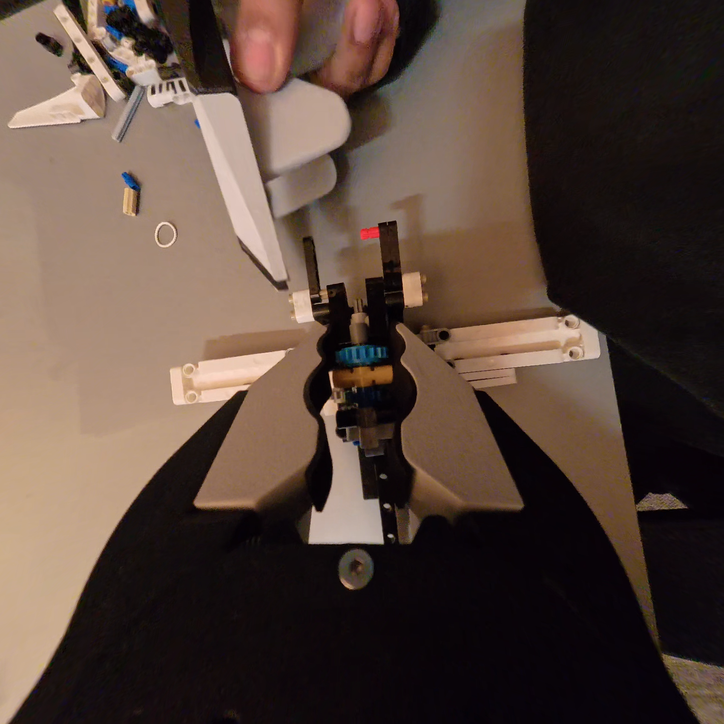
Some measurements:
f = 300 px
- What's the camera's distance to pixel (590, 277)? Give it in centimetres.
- 13.7 centimetres.
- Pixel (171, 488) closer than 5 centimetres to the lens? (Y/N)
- N.
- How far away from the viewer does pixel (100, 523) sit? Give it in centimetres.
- 21.7 centimetres.
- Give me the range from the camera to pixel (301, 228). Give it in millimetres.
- 191 millimetres.
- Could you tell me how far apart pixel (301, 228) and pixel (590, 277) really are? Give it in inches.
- 6.2 inches.
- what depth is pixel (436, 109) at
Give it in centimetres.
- 17.6 centimetres.
